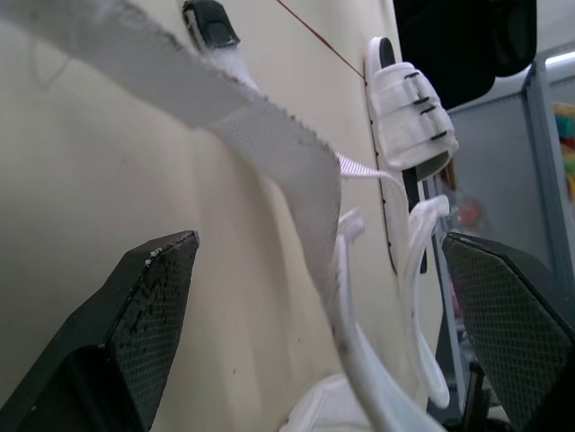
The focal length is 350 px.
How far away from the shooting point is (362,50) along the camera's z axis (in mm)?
378

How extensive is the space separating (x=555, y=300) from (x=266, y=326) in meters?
0.101

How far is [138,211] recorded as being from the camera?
9.7cm

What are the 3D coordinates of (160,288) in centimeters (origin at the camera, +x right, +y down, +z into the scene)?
(-2.6, 1.5, 7.2)

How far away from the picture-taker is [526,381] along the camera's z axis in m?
0.065

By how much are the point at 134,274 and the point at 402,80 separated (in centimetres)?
35.4

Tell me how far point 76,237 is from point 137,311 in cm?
2.9

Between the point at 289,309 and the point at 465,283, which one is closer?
the point at 465,283

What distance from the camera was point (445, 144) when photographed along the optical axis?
1.158ft

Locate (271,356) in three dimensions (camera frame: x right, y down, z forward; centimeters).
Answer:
(-0.7, 5.5, 14.0)

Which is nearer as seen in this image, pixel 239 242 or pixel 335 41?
pixel 239 242

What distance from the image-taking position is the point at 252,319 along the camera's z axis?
133mm

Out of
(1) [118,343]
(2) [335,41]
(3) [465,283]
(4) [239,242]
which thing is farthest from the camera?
(2) [335,41]

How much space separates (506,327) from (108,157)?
99mm

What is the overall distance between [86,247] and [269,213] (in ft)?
0.273

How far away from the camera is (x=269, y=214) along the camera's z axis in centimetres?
15.4

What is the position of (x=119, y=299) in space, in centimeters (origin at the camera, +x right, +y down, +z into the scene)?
(-2.9, 1.4, 6.1)

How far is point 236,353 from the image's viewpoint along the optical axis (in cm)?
12.1

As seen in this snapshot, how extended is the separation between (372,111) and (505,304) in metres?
0.323

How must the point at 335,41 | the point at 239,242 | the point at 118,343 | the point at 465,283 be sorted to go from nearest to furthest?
1. the point at 118,343
2. the point at 465,283
3. the point at 239,242
4. the point at 335,41

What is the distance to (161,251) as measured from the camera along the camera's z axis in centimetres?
7.4

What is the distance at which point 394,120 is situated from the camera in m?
0.358
